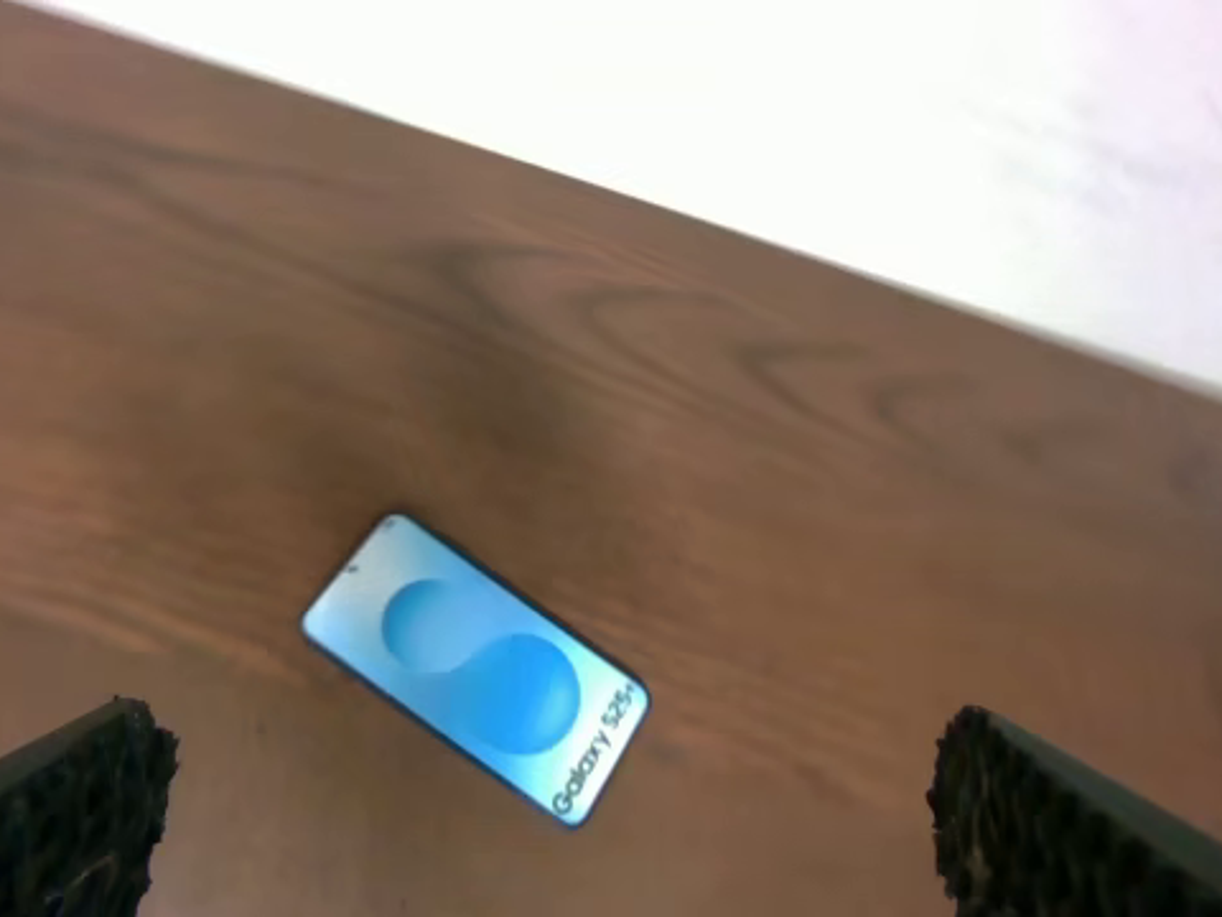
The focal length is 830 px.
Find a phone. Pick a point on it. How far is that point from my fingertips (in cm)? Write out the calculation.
Where the fingertips would meet: pixel (550, 753), depth ≈ 9.5 cm
Phone: pixel (469, 658), depth ≈ 38.6 cm
Forward = object depth − fingertip depth = 38.6 − 9.5 = 29.1 cm
Right of the fingertips ≈ -4.1 cm
Down from the fingertips ≈ 5.9 cm
Total distance = √(forward² + right² + down²) = √(29.1² + (-4.1)² + 5.9²) = 30.0 cm
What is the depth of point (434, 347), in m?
0.460
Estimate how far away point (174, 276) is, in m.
0.436
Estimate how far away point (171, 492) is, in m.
0.387
